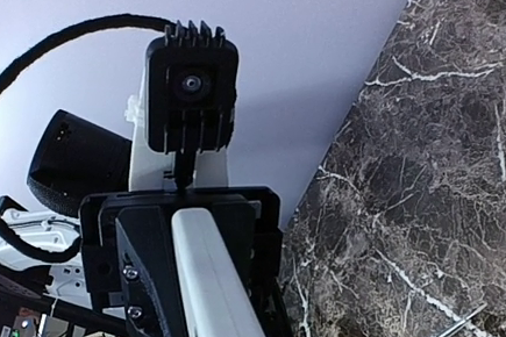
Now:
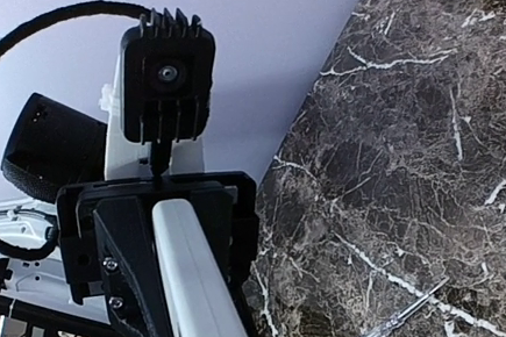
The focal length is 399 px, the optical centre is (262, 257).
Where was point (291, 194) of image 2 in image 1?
[334, 206]
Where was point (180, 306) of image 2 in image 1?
moved
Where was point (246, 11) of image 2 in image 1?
[290, 18]
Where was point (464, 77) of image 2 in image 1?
out of view
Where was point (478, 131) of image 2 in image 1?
out of view
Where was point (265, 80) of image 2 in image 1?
[310, 89]
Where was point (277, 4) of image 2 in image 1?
[321, 11]
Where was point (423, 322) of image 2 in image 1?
out of view
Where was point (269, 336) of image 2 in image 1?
out of view
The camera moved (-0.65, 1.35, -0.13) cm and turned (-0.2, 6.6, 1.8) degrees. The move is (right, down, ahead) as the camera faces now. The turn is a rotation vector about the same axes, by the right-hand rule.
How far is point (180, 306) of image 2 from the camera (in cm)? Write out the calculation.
In image 1: it moved, so can't triangulate
Depth by eye ≈ 10.7 cm
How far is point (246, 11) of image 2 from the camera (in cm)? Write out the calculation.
In image 1: (290, 18)
Lens distortion: too large to triangulate
Depth by eye ≈ 56.6 cm
